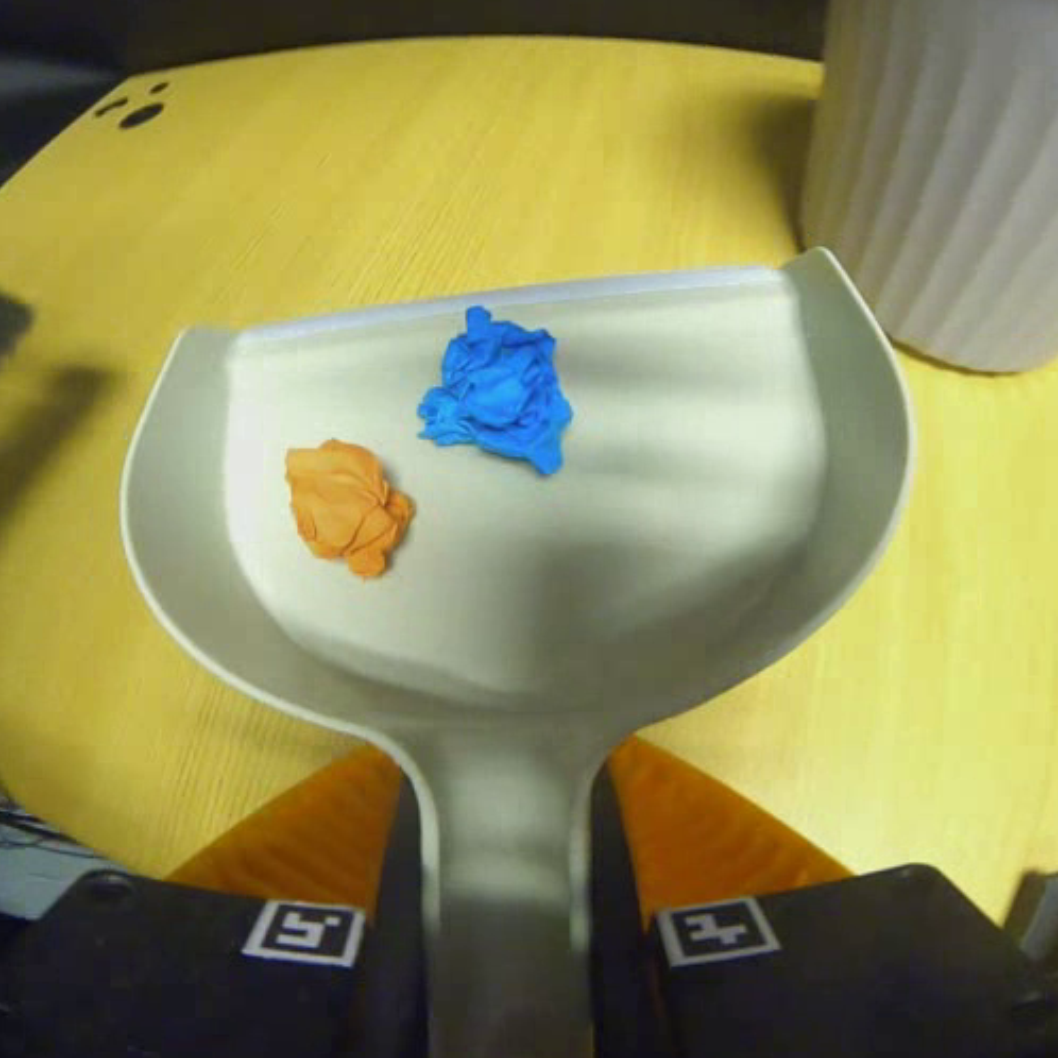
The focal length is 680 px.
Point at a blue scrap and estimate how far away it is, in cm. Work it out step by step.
Location: (496, 389)
Opposite edges: (440, 369), (571, 407)
Apparent size = sqrt((571 - 440)^2 + (407 - 369)^2) = 136 px
Physical size ≈ 3.7 cm
Depth = focal length * physical size / apparent size = 680 * 3.7 / 136 = 18.5 cm
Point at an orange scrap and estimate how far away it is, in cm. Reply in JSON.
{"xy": [347, 504], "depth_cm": 17.3}
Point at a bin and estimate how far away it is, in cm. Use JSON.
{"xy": [1012, 147], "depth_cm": 14.9}
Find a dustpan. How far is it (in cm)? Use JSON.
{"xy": [629, 508], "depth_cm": 16.8}
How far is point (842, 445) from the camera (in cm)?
15.3
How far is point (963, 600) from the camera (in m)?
0.182
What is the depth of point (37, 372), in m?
0.293
